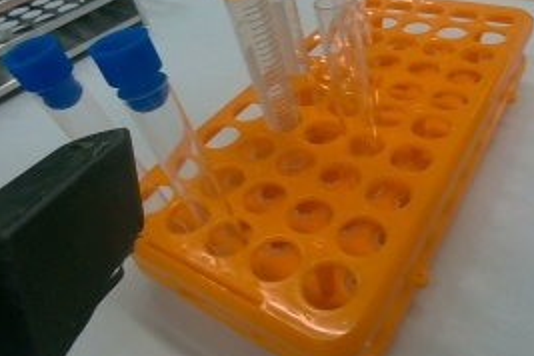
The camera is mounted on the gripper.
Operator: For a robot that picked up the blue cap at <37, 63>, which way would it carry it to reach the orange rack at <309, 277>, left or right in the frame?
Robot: Right.
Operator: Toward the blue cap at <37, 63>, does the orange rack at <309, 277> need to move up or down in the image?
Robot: Up.
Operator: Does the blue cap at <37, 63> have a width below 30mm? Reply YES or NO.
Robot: YES.
